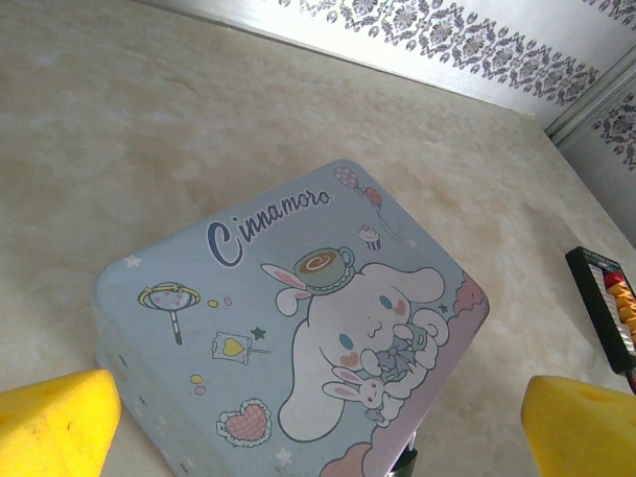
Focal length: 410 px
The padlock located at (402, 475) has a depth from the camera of 20.7 cm.
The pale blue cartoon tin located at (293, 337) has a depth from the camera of 17.0 cm.
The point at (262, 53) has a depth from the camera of 44.1 cm.
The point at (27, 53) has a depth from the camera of 30.0 cm.
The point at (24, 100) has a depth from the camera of 27.5 cm.
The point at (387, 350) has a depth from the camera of 18.7 cm.
